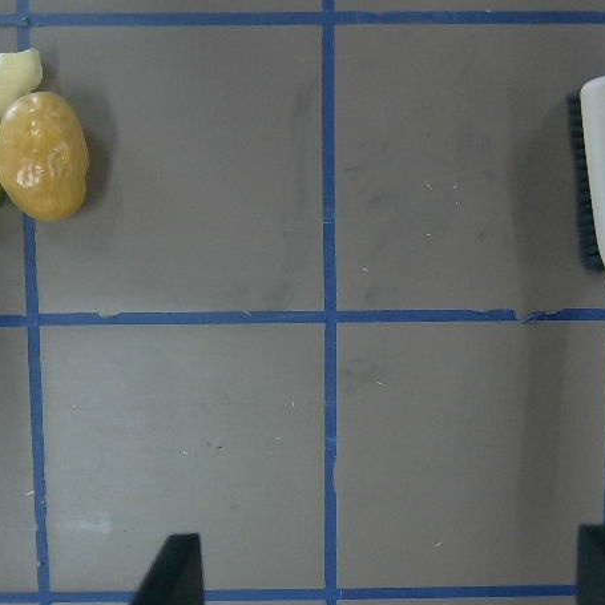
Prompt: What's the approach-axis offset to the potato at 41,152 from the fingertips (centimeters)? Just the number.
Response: 30.3

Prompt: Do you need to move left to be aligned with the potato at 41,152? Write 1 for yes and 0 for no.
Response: 1

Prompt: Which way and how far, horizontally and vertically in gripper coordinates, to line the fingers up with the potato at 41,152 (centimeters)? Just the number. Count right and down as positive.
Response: -23.1, -15.0

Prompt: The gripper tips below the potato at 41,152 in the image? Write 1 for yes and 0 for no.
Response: 1

